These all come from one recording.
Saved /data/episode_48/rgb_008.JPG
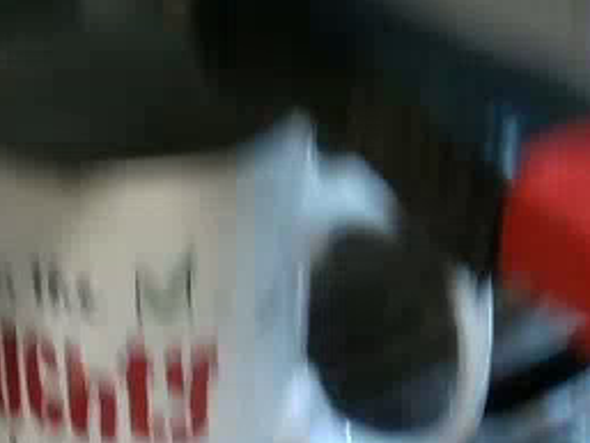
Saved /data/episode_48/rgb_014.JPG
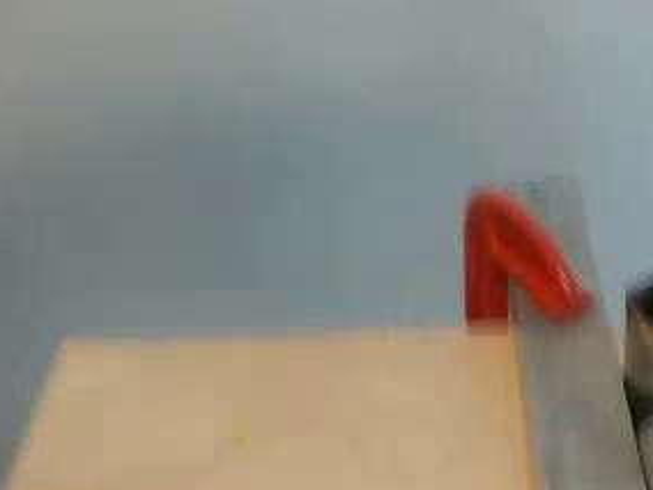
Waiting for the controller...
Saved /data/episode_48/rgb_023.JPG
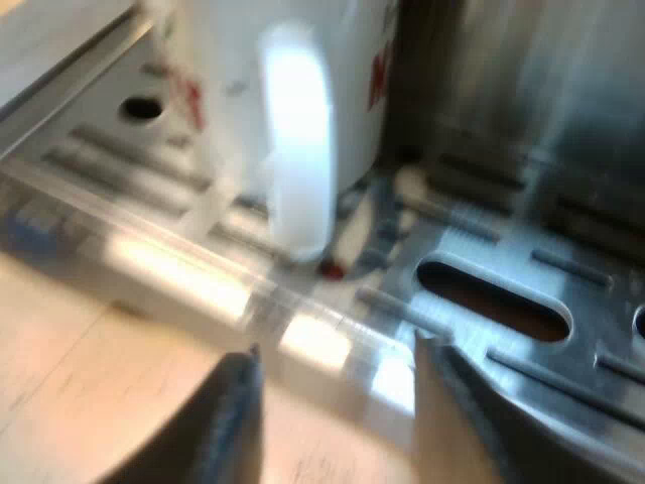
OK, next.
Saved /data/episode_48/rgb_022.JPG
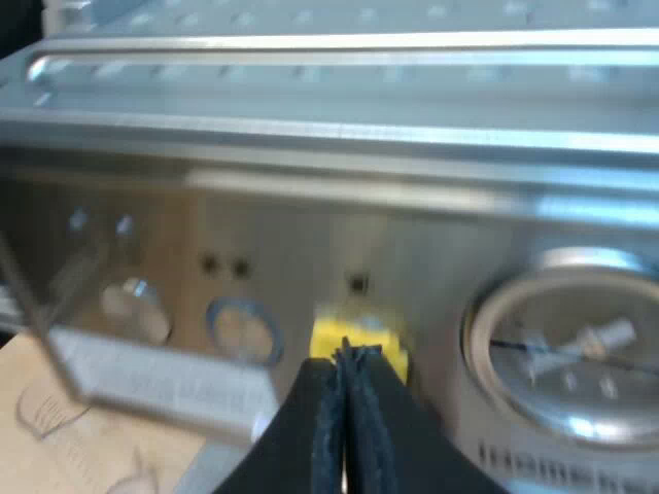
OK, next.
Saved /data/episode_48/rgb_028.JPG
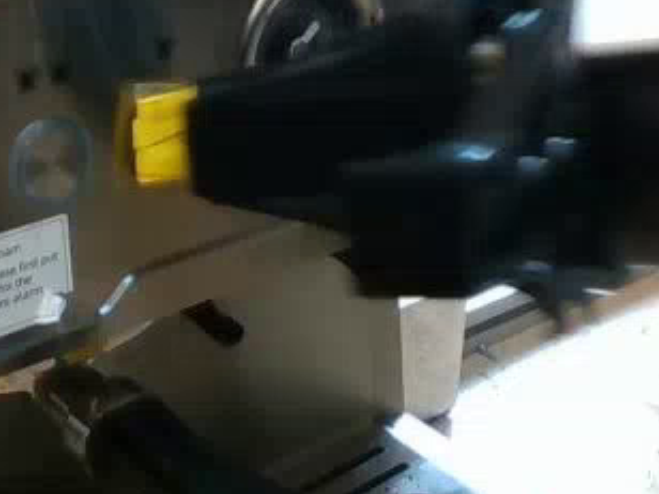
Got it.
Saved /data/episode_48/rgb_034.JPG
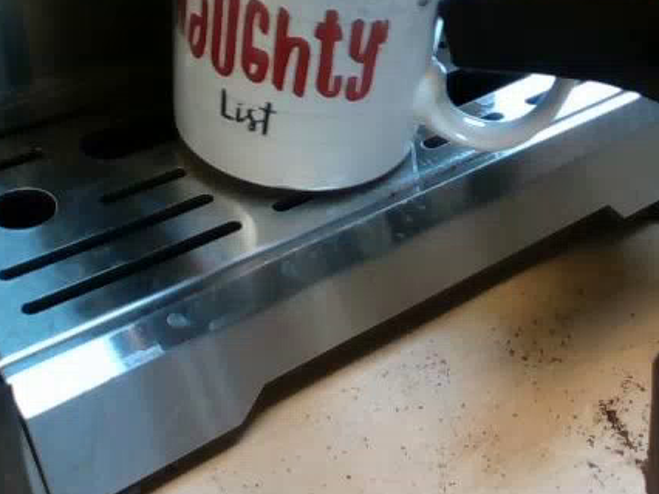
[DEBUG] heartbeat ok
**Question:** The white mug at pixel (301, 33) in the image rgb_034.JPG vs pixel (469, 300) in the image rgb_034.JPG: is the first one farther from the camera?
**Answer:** no

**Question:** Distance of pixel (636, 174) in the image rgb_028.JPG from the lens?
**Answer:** It's about 261 mm away.

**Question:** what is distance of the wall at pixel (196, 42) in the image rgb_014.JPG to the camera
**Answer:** The camera is 1071 mm from the wall at pixel (196, 42) in the image rgb_014.JPG.

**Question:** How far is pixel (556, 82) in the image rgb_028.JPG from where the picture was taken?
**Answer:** 262 mm from the camera.

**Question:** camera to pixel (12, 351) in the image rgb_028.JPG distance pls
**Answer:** 283 mm or so.

